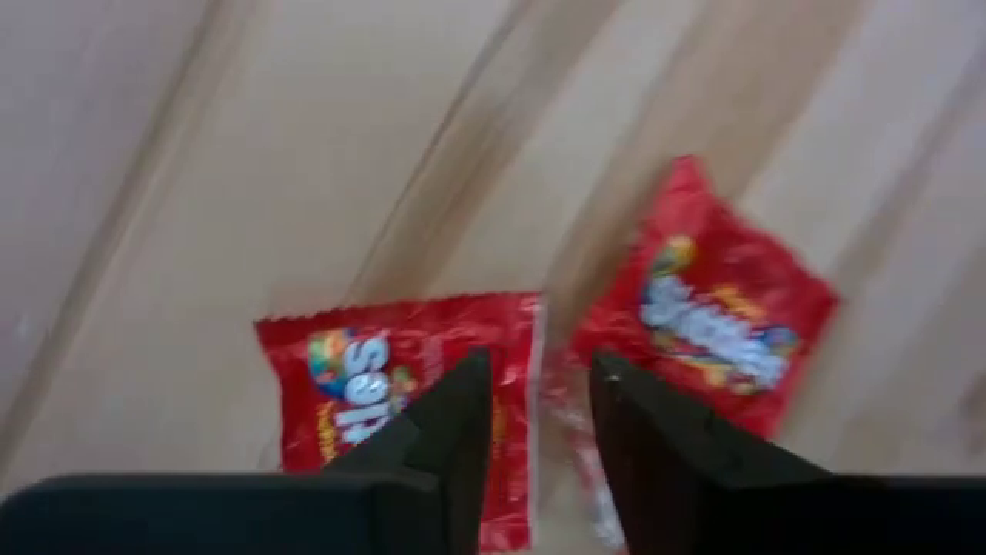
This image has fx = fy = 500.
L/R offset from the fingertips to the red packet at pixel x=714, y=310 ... right by 52 millimeters
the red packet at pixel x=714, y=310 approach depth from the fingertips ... 35 millimeters
